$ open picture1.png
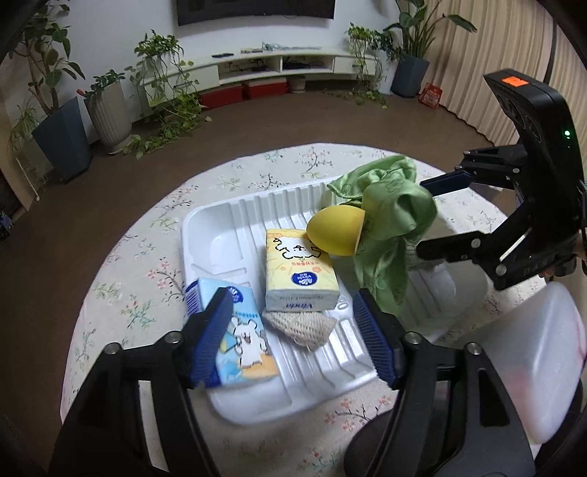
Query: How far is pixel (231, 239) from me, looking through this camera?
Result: 22.6 cm.
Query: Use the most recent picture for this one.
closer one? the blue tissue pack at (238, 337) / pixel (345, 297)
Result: The blue tissue pack at (238, 337).
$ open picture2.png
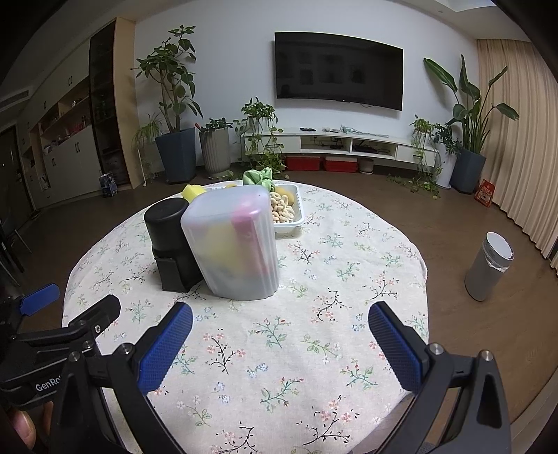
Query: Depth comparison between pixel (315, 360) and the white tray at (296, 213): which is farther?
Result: The white tray at (296, 213).
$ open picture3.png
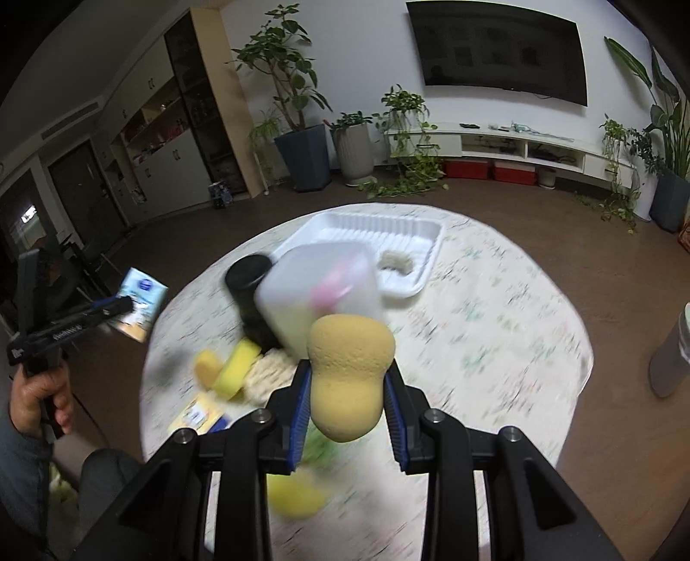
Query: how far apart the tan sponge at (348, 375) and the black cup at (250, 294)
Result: 20.1 cm.
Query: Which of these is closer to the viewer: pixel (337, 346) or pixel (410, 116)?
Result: Pixel (337, 346).
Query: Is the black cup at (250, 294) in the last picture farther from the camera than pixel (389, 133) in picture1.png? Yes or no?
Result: No.
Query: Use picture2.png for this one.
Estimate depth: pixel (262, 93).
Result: 173.3 cm.
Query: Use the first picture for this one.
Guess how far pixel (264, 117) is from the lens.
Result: 135.7 cm.
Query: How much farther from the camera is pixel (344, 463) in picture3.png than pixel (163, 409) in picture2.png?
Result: 7.1 cm.
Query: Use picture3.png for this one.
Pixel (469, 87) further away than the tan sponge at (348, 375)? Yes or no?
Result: Yes.
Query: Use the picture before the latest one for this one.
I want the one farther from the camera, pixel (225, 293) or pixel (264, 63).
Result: Pixel (264, 63).
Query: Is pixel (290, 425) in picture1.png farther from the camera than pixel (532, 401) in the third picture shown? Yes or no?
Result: No.
